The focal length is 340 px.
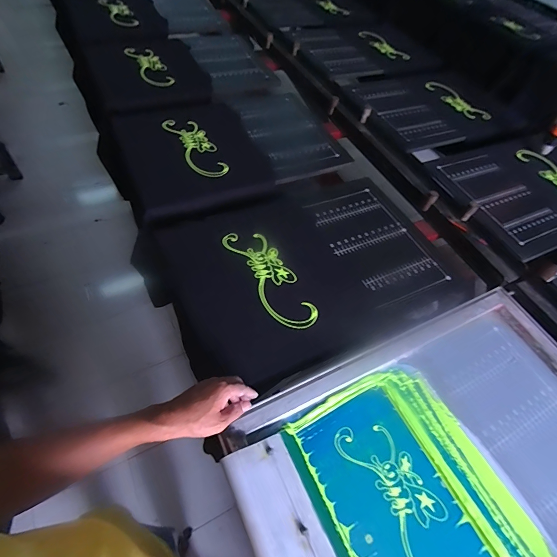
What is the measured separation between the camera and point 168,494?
1136 mm

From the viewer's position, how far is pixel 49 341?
1236 mm

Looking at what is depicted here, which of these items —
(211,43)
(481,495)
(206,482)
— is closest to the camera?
(481,495)

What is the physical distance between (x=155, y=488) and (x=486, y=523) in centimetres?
103.3

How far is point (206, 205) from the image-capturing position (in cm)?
80.7

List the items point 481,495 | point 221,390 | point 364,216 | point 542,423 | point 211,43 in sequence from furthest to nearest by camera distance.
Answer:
1. point 211,43
2. point 364,216
3. point 542,423
4. point 481,495
5. point 221,390

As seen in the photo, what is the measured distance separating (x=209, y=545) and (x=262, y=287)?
911mm

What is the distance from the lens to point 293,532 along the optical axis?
43.8 cm

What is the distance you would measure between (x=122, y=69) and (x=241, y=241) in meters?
0.88

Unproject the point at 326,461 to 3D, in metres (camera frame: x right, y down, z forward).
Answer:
(0.075, 0.286, 0.525)

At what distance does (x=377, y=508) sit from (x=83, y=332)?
122.5cm

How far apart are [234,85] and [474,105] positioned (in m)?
0.86

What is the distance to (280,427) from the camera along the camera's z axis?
544mm

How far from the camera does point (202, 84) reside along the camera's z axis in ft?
3.45

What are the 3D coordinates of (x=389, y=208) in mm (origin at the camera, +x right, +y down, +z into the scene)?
(290, -184, 880)

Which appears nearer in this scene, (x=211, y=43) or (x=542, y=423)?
(x=542, y=423)

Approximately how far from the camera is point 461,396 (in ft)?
1.99

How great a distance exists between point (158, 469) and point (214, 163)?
3.390 ft

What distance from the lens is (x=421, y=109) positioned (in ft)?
3.85

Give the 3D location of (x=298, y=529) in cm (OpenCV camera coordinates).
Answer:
(2.6, 33.1, 44.2)

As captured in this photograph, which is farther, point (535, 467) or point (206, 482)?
point (206, 482)

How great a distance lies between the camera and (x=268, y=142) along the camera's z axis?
96.5cm

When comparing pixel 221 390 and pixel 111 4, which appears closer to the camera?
pixel 221 390
